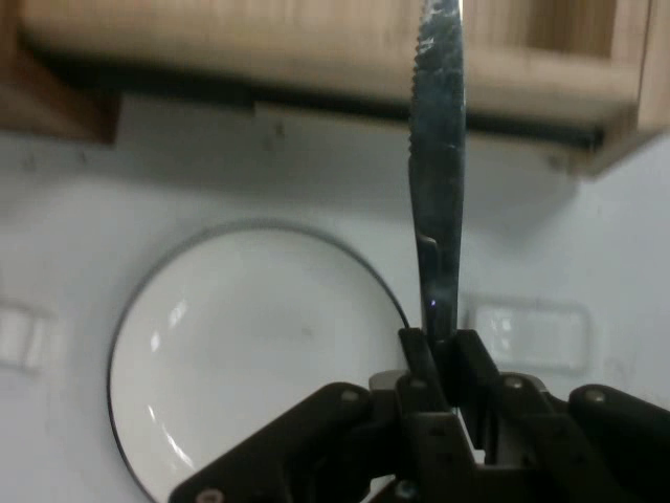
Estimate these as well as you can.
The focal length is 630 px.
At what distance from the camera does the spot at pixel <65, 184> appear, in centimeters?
In this image, the depth of the spot at pixel <65, 184> is roughly 41.9 cm.
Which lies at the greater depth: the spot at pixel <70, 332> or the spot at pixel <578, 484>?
Checking the spot at pixel <70, 332> against the spot at pixel <578, 484>, the farther from the camera turns out to be the spot at pixel <70, 332>.
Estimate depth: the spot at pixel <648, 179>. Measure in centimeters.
The camera's distance to the spot at pixel <648, 179> comes out to 38.2 cm.
